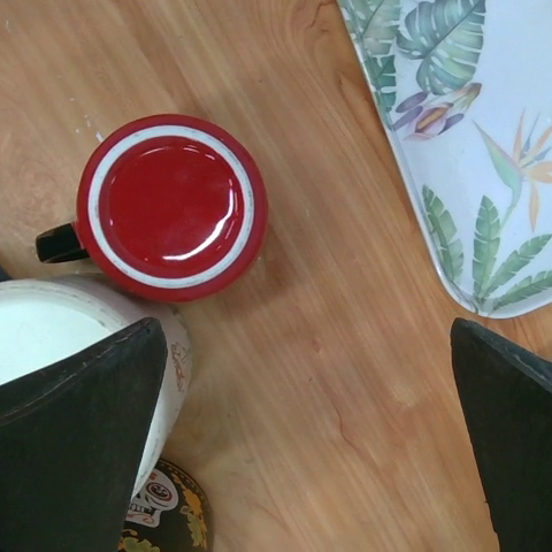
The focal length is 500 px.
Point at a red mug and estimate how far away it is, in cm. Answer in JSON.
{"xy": [170, 205], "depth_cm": 21.1}
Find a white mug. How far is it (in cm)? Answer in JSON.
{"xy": [2, 345], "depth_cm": 17.9}
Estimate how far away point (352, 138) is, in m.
0.307
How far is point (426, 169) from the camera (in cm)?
30.9
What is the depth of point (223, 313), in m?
0.299
